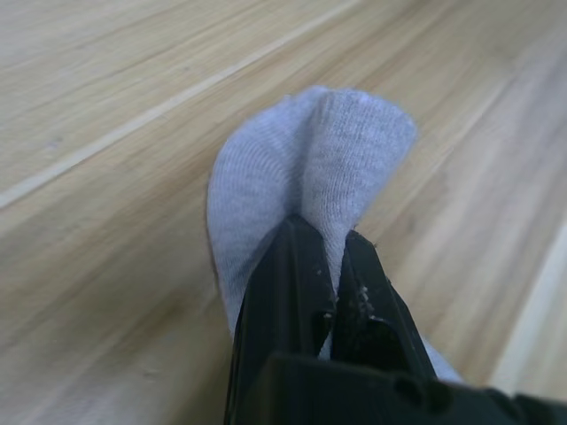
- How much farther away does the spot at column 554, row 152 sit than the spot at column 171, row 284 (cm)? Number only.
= 6.5
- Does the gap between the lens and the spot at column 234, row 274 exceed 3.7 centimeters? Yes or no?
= yes
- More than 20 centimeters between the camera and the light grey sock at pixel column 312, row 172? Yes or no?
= no
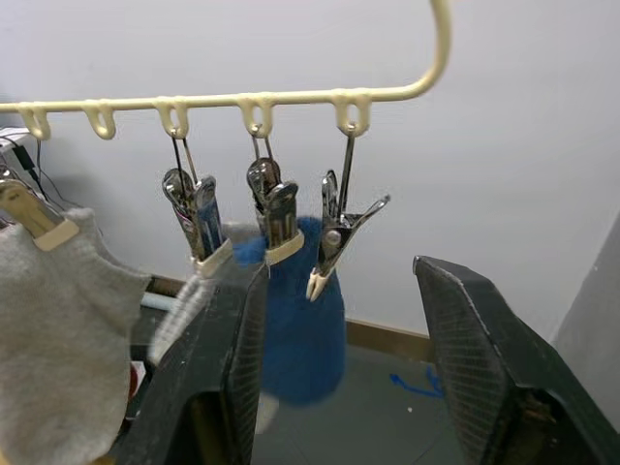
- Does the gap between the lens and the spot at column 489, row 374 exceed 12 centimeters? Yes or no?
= no
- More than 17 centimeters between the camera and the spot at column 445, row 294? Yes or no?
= no
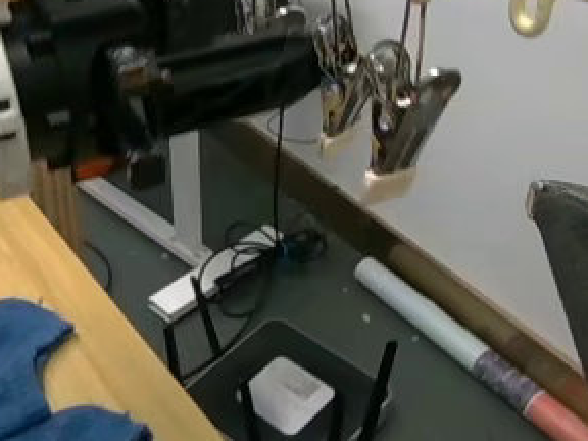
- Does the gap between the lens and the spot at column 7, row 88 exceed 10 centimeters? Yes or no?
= yes
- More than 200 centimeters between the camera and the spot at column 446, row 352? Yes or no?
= no
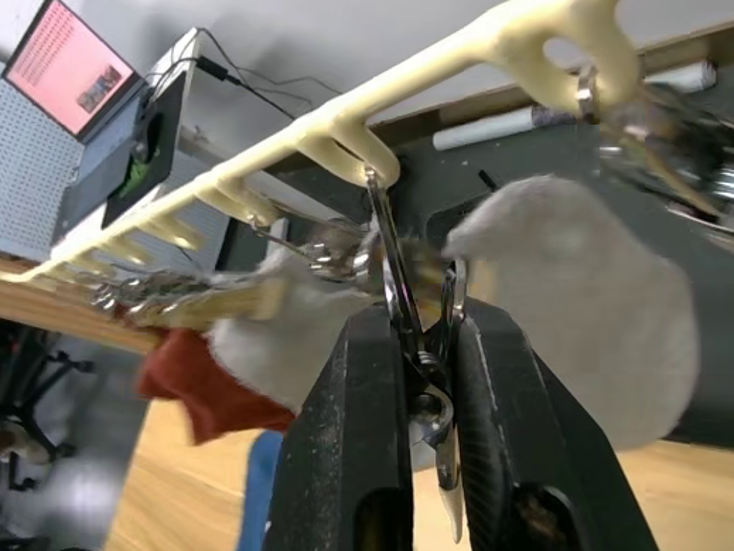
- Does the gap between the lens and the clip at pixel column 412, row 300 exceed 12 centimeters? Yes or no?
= no
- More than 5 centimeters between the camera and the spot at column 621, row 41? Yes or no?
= yes
